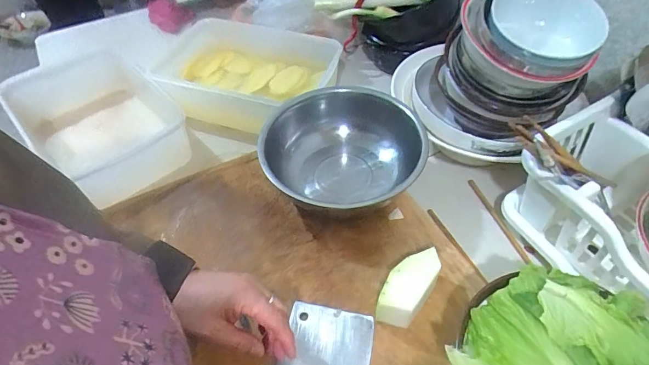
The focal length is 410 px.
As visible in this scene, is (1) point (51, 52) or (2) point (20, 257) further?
(1) point (51, 52)

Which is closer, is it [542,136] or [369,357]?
[369,357]

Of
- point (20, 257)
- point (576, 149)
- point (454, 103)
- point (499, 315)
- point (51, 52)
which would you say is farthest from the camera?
point (51, 52)

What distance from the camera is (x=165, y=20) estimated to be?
1.005 meters

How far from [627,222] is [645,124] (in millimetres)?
142

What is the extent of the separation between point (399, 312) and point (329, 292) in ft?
0.324

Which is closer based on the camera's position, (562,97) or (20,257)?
(20,257)

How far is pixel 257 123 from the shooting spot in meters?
0.699

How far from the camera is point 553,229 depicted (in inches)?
22.42

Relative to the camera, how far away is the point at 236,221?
586 millimetres

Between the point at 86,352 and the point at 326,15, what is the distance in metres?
0.884

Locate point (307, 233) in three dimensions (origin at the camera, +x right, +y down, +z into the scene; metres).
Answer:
(-0.024, 0.071, 0.566)

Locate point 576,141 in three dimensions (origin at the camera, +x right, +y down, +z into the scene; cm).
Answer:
(34.3, -5.5, 55.3)

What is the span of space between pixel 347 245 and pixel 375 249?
0.039 meters

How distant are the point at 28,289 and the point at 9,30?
9.195 ft

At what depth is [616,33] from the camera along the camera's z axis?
1.968 feet

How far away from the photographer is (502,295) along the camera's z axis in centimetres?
39.9

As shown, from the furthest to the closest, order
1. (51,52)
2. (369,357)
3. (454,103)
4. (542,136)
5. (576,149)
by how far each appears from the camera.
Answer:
(51,52) > (454,103) > (576,149) > (542,136) > (369,357)

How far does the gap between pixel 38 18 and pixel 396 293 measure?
268.3 cm

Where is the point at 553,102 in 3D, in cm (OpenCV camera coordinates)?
(32.3, -11.4, 57.6)

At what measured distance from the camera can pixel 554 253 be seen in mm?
540

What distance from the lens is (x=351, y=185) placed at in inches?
25.57

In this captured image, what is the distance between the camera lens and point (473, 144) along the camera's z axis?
60.7 centimetres
